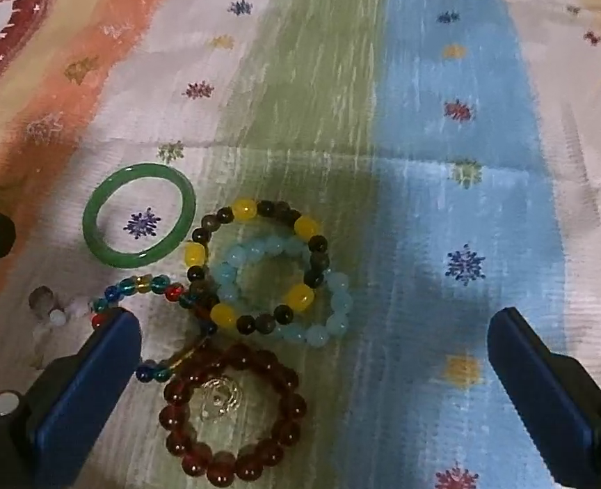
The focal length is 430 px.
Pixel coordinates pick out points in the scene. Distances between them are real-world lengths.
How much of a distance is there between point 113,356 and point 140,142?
217mm

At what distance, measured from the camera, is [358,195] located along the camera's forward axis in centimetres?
24.6

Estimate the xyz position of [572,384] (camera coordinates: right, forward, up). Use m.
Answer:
(0.057, 0.075, -0.032)

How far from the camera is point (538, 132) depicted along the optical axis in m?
0.253

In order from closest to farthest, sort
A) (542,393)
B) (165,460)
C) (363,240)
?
(542,393) < (165,460) < (363,240)

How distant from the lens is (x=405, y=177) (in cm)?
24.8

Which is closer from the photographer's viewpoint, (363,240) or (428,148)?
(363,240)

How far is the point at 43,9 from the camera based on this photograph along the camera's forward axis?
0.402 meters

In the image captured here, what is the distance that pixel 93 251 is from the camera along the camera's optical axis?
0.242 meters

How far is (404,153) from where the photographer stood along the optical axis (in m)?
0.256

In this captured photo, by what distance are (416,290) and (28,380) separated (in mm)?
225

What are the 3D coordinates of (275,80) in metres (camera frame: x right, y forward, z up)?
(-0.019, 0.297, 0.120)

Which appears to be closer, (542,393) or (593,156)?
(542,393)

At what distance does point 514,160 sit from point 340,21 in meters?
0.189

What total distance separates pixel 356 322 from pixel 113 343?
13.6cm

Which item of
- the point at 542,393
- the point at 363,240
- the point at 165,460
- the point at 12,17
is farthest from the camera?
the point at 12,17

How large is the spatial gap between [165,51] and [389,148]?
21.3cm

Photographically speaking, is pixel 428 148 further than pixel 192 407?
Yes

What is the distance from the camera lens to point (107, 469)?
0.601 feet

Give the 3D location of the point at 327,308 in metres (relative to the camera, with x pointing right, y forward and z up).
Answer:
(0.014, 0.218, -0.033)

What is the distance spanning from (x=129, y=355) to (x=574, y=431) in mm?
108

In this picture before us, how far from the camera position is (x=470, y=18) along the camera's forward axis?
31.7cm

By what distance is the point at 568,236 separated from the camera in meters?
0.217
